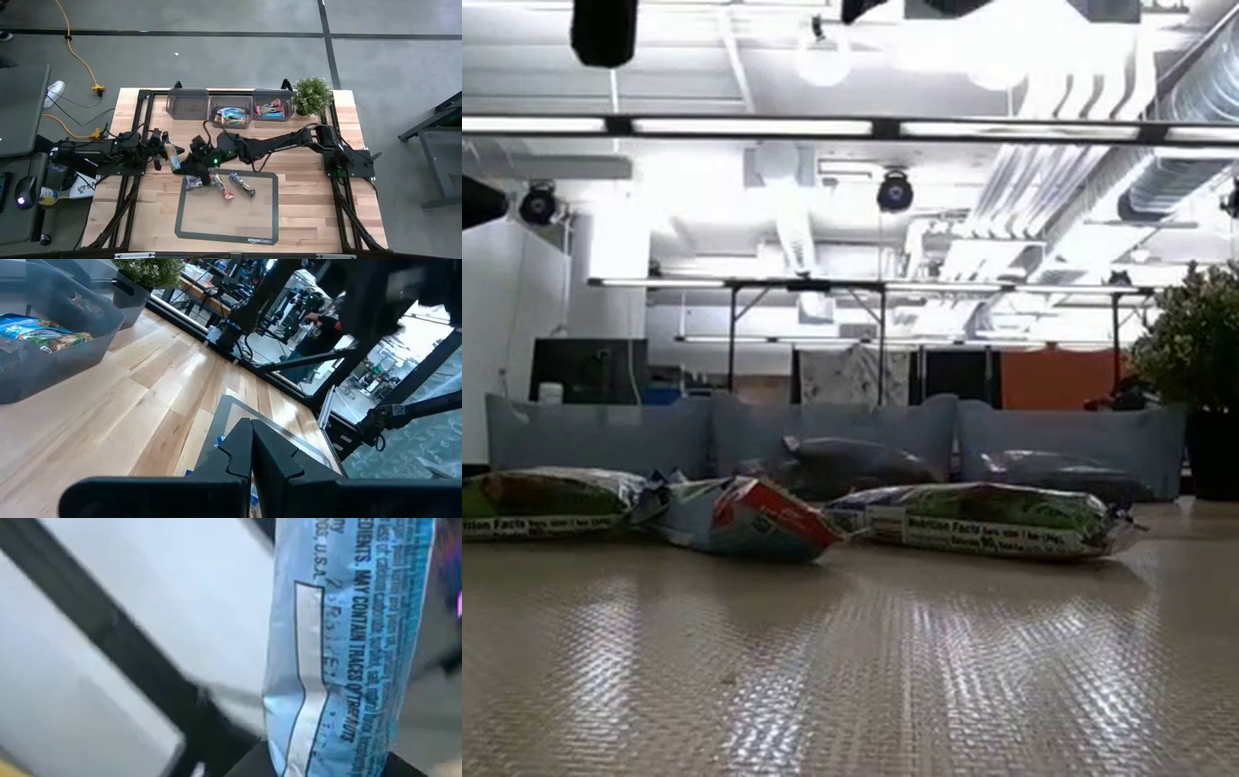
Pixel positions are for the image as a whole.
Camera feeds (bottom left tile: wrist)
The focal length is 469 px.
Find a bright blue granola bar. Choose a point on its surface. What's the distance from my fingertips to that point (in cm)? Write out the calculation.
Where the fingertips would meet: pixel (313, 758), depth: about 10.9 cm
Bright blue granola bar: pixel (355, 606), depth: about 6.6 cm
Ahead = object depth - fingertip depth = 6.6 - 10.9 = -4.3 cm
Right of the fingertips: about 0.2 cm
Down from the fingertips: about -2.9 cm
Distance = sqrt(ahead^2 + right^2 + down^2) = sqrt((-4.3)^2 + 0.2^2 + (-2.9)^2) = 5.2 cm
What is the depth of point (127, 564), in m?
3.044
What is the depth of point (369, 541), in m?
0.062
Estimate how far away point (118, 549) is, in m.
3.004
